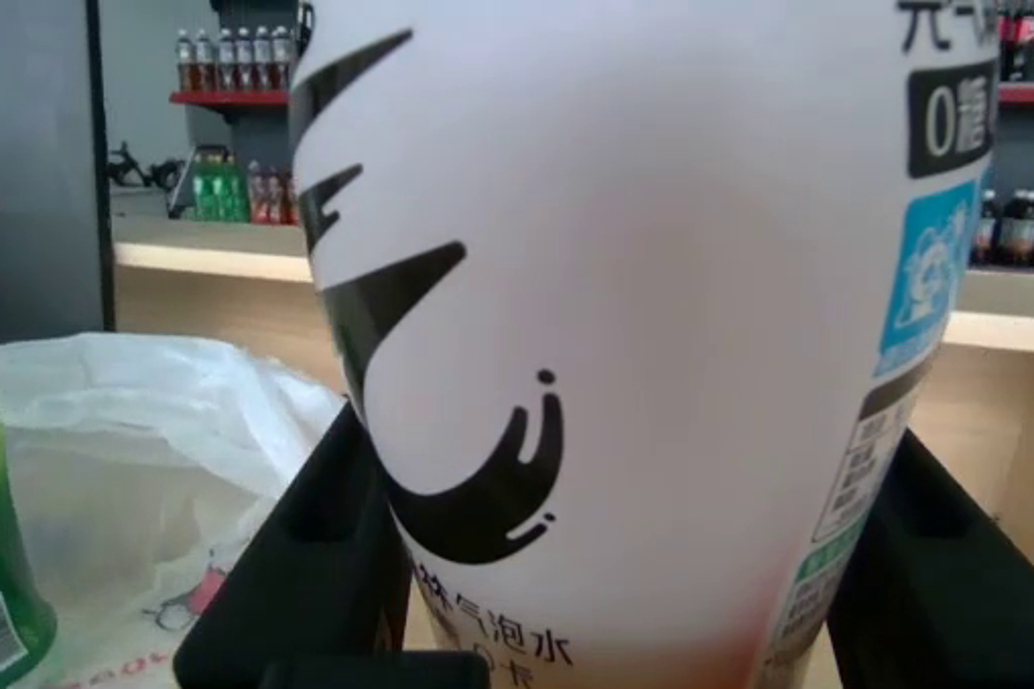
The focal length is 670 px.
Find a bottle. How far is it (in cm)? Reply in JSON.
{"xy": [642, 348], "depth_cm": 5.5}
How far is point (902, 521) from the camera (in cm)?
8.3
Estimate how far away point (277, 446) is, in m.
0.351
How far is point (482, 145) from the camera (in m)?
0.051
